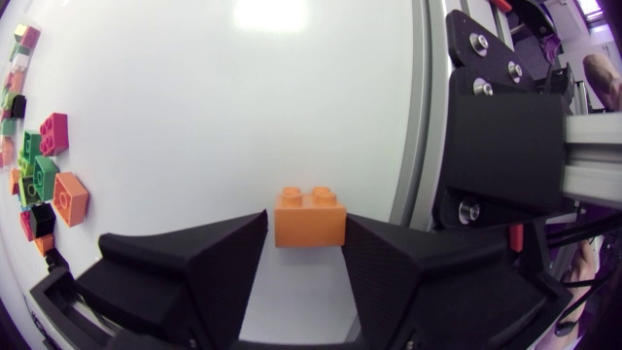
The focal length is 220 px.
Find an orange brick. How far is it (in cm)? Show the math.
Location: (309, 216)
Edge pixels: (274, 216), (345, 216)
Size in pixels = 345 - 274 = 71 px
Physical size: about 3.0 cm
Distance from the camera = focal length * physical size / size in pixels = 220 * 3.0 / 71 = 9.3 cm
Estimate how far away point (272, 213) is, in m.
0.123
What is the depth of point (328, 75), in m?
0.122
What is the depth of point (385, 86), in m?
0.124
